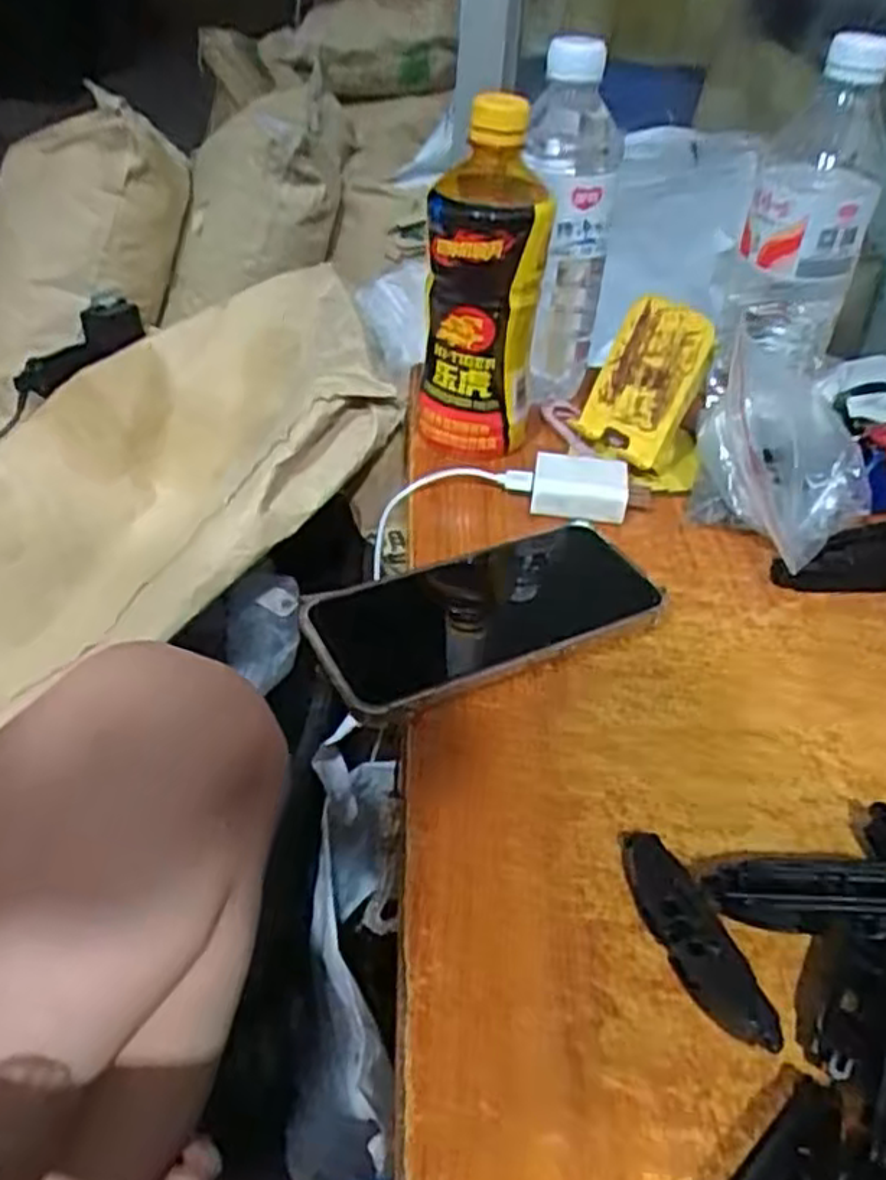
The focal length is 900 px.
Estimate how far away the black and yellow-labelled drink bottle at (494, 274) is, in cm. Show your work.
Edge pixels: (494, 91), (478, 455)
Physical span: about 21.0 cm
Apparent span = sqrt((494 - 478)^2 + (455 - 91)^2) = 364 px
Depth = focal length * physical span / apparent span = 900 * 21.0 / 364 = 51.9 cm
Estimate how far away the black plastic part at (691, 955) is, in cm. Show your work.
Edge pixels: (628, 831), (767, 1051)
Physical span: about 9.0 cm
Apparent span = sqrt((767 - 628)^2 + (1051 - 831)^2) = 260 px
Depth = focal length * physical span / apparent span = 900 * 9.0 / 260 = 31.2 cm
